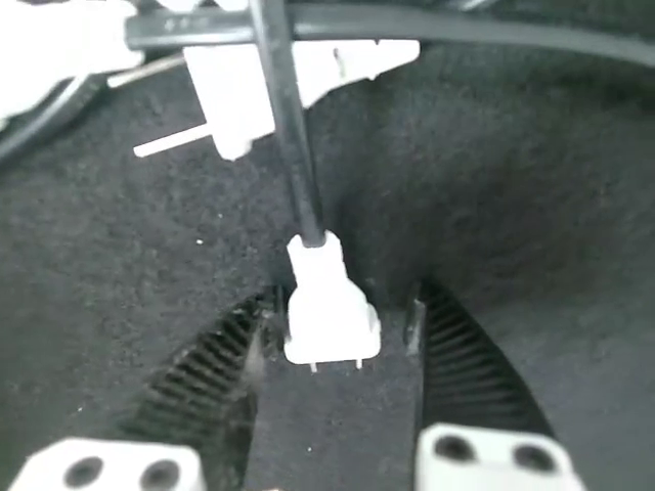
farther of the black counter near (532, 204) and the spot at (495, 25): the black counter near (532, 204)
more distant: the spot at (176, 445) or the spot at (350, 246): the spot at (350, 246)
the spot at (495, 25) to the black counter near (532, 204) straight line: 4 centimetres
sensor-to-spot at (285, 118) distance: 8 centimetres
